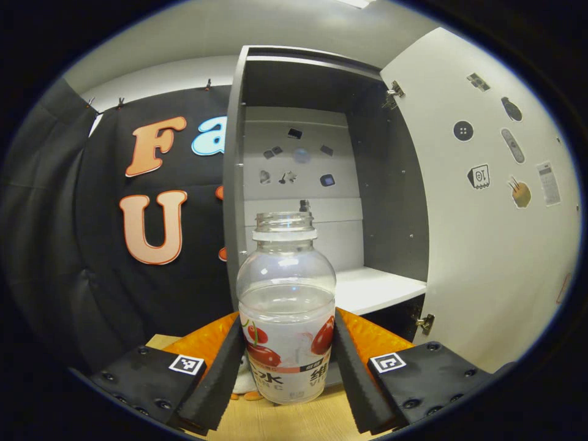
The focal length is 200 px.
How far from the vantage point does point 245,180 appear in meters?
0.54

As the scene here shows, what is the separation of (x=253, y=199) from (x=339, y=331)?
0.48 meters

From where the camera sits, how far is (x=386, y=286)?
35.3 centimetres

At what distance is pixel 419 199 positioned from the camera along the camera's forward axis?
0.35 metres

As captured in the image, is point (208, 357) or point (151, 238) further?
point (151, 238)

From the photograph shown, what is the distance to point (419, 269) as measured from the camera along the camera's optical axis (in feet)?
1.12

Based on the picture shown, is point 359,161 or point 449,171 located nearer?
point 449,171

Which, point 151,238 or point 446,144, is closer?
point 446,144

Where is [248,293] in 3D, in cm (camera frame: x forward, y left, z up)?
(9.8, 2.4, -4.4)

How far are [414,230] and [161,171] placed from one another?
0.88m

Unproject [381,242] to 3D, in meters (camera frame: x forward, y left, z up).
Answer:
(0.493, -0.234, -0.065)

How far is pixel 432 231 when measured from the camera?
0.31 meters

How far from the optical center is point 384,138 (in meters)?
0.44

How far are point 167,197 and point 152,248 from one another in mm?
228

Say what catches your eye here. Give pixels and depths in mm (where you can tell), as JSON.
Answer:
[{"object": "wooden counter", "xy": [288, 422]}, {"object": "grey cabinet", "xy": [234, 184], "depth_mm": 232}, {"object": "back panel", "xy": [294, 165], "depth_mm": 574}, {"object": "clear drink bottle", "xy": [286, 306]}]

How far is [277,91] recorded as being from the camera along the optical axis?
456mm

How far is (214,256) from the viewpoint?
64.8 cm

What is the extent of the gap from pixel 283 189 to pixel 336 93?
381 mm
